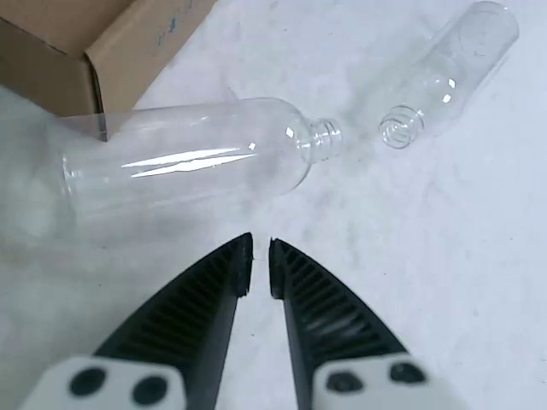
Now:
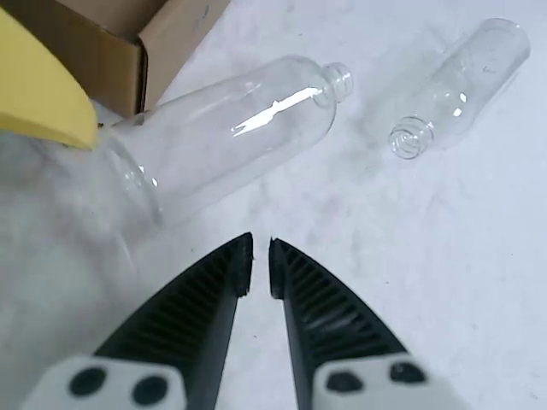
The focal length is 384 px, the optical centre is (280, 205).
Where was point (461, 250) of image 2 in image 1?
[460, 237]
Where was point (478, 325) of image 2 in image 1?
[480, 312]
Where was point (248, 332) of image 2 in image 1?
[245, 331]
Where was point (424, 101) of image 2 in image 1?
[413, 89]
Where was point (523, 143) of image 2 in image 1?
[519, 125]
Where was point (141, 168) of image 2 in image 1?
moved
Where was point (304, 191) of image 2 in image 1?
[296, 187]
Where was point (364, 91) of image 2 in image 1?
[353, 83]
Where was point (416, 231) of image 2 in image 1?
[412, 220]
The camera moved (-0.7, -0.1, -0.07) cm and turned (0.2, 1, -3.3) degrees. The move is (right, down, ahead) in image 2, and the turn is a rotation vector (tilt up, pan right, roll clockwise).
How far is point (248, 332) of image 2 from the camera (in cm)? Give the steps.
In image 1: (245, 331)
Lens distortion: small
With the camera's turn undone = (245, 331) rotated by (-0.2, -1, 3.3) degrees = (231, 330)
Parallax in x = 231 − 248 = -17 px
Pixels from centre = 231 − 280 = -49 px
Depth = (focal length × move right − pixels from centre × move ahead) ÷ parallax = (384 × (-0.7) − (-49) × (-0.07)) ÷ (-17) = (-268.8 − 3.43) ÷ (-17) = -272.23 ÷ (-17) = 16.0 cm
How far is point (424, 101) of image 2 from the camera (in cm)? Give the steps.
In image 1: (413, 89)
Lens distortion: small
With the camera's turn undone = (413, 89) rotated by (-0.2, -1, 3.3) degrees = (412, 99)
Parallax in x = 412 − 424 = -12 px
Pixels from centre = 412 − 280 = 132 px
Depth = (focal length × move right − pixels from centre × move ahead) ÷ parallax = (384 × (-0.7) − 132 × (-0.07)) ÷ (-12) = (-268.8 − (-9.24)) ÷ (-12) = -259.56 ÷ (-12) = 21.6 cm
